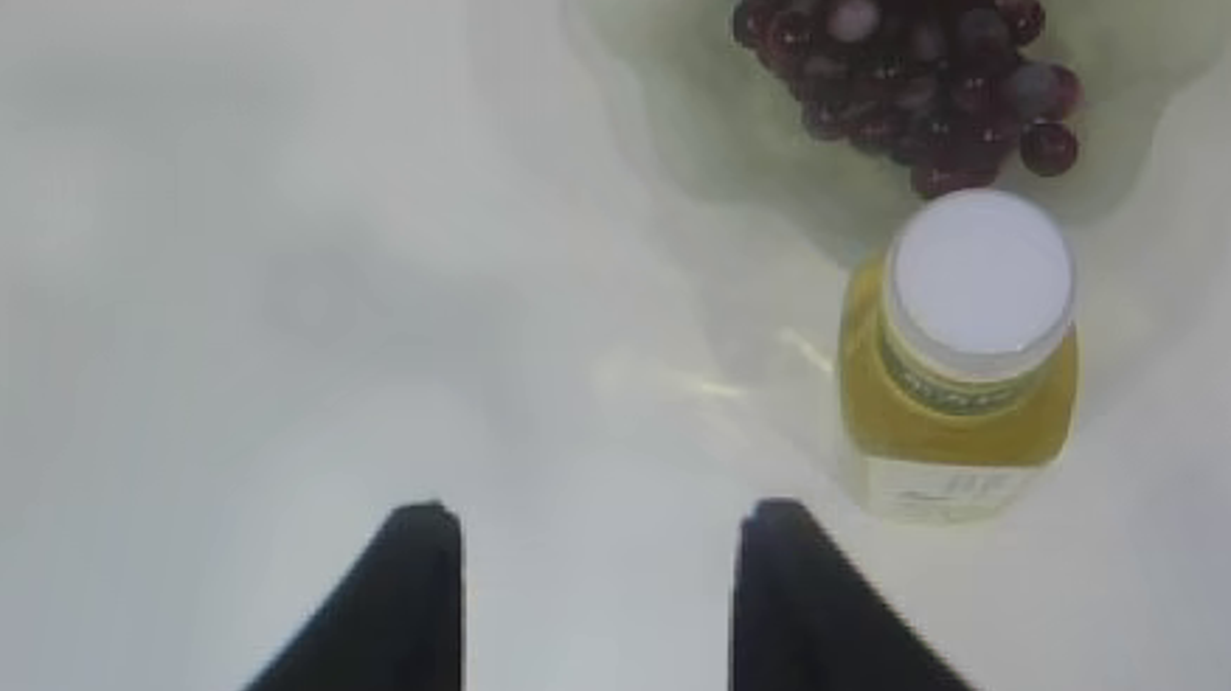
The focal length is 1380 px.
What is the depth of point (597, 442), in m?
0.511
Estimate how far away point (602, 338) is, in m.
0.523
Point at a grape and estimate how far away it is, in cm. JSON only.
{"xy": [1052, 147], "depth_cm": 46.8}
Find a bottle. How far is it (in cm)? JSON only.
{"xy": [956, 363], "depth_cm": 30.1}
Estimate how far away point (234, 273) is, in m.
0.560
